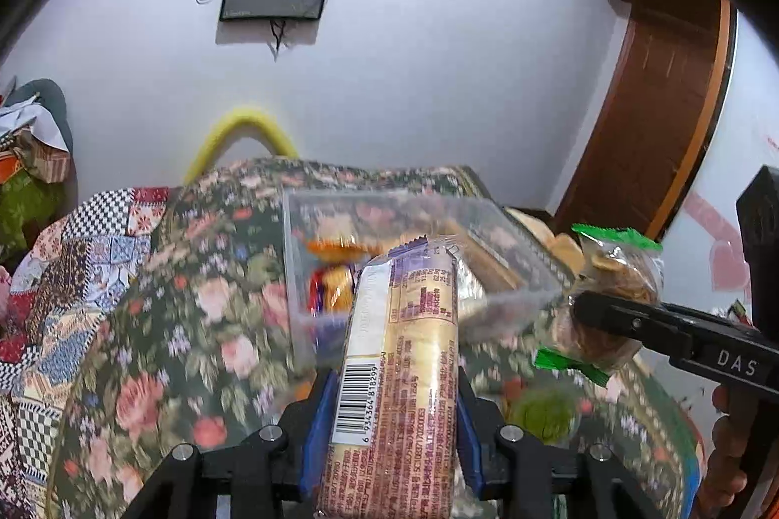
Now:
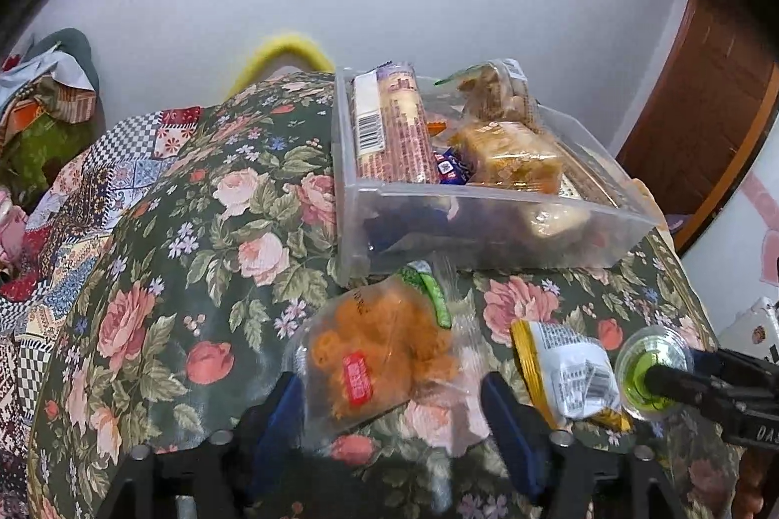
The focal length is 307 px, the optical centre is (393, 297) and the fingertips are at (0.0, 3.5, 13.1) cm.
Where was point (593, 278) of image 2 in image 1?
[501, 345]
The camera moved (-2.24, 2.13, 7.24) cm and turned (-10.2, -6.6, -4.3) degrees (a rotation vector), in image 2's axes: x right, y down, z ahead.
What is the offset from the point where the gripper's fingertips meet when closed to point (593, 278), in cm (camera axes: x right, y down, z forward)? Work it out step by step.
Match in image 1: (501, 345)
Lens distortion: too large to triangulate
Depth ≈ 21.2 cm
Right of the camera ≈ 16.4 cm
Down from the camera ≈ -1.5 cm
From the fingertips = (right, down, depth) - fingertips = (16.4, -1.5, 21.2) - (0.0, 3.5, 13.1) = (16.4, -5.0, 8.1) cm
If I closed now, would that point be between the fingertips? no
